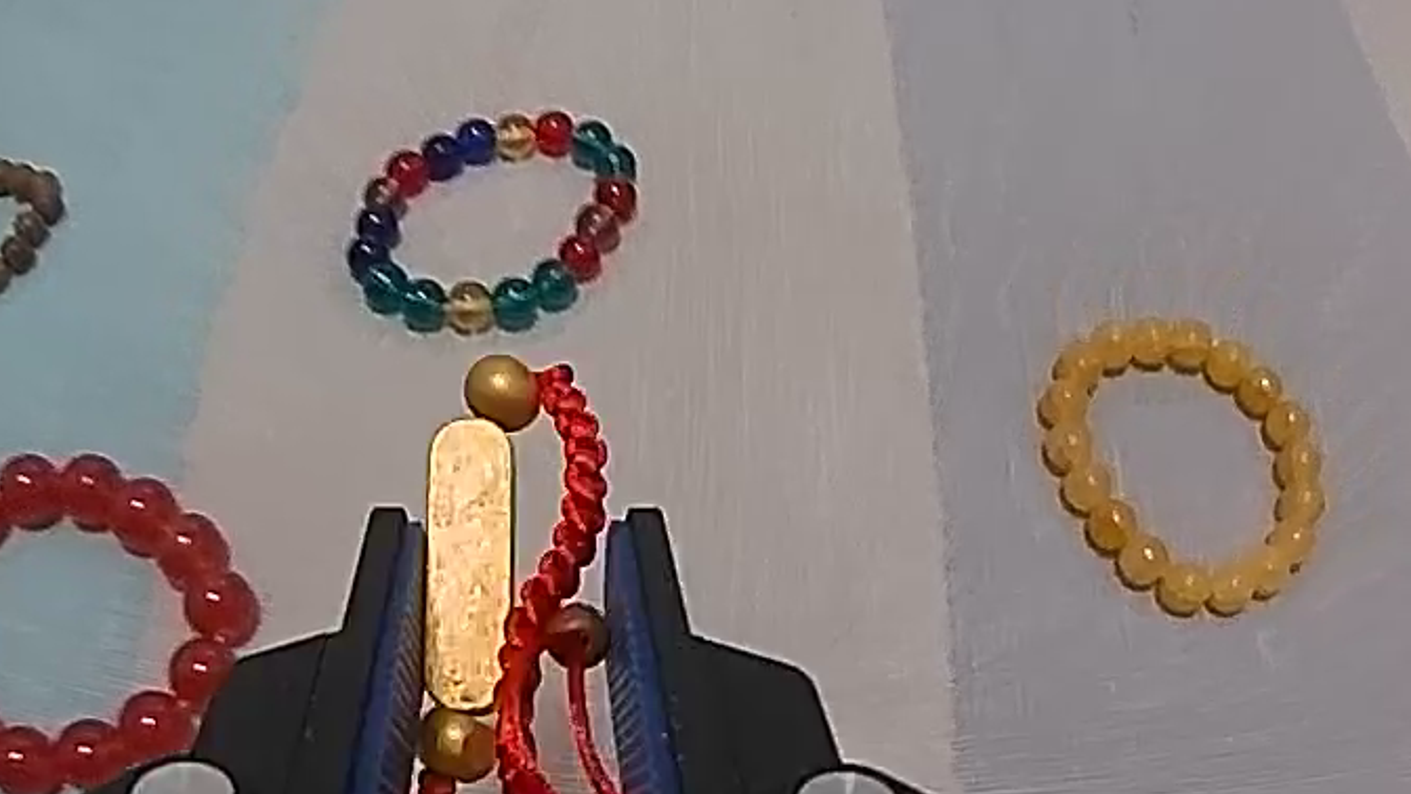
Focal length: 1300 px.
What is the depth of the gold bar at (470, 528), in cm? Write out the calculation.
Physical size ≈ 2.8 cm
Edge pixels: (467, 710), (472, 416)
Size in pixels = sqrt((472 - 467)^2 + (710 - 416)^2) = 294 px
Depth = focal length * physical size / size in pixels = 1300 * 2.8 / 294 = 12.4 cm
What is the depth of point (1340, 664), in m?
0.21
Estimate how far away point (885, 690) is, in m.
0.21
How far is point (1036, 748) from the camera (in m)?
0.20
